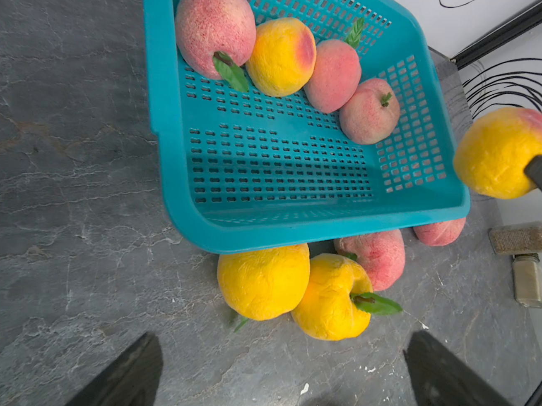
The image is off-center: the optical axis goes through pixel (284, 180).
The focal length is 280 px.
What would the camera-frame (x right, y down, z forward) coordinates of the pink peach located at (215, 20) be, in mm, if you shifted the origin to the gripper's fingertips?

(-55, -177, 131)

